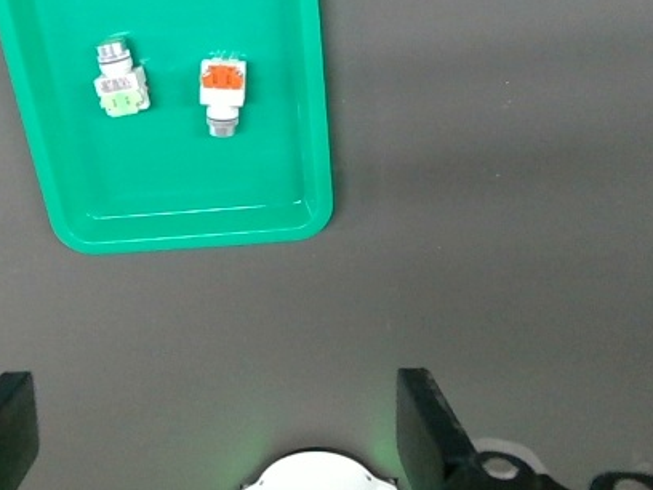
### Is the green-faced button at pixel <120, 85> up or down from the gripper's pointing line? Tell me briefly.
The gripper should go up.

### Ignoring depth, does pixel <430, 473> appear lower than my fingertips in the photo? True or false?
True.

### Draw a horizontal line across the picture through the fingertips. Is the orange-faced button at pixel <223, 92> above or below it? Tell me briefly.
In the picture, the orange-faced button at pixel <223, 92> is above the fingertips.

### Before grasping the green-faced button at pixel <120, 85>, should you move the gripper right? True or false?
false

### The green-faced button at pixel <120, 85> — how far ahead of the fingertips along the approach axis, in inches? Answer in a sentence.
In the gripper's forward direction, the gap from the tips to the green-faced button at pixel <120, 85> measures 14.5 in.

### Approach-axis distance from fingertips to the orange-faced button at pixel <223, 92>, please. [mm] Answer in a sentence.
The approach depth from the fingertips to the orange-faced button at pixel <223, 92> is about 363 mm.

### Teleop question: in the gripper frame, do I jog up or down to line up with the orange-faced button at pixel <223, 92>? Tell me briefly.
It's up.

